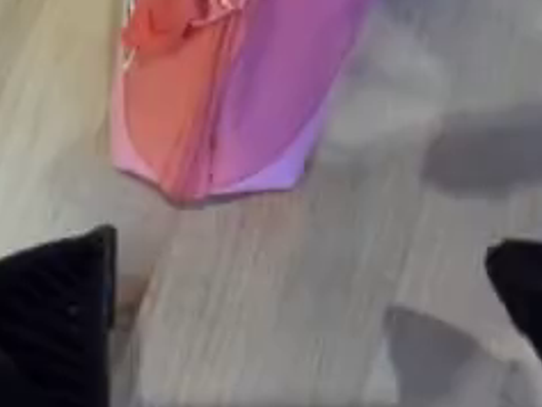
(1) How far do you reckon pixel x=40, y=69 is from the oblong pink fabric pouch located at x=271, y=8?
Solution: 0.12 m
(2) Q: distance between pixel x=419, y=188 and pixel x=385, y=380?
Solution: 0.08 m
(3) Calculate the distance from pixel x=316, y=376 to pixel x=78, y=94.
Solution: 0.15 m
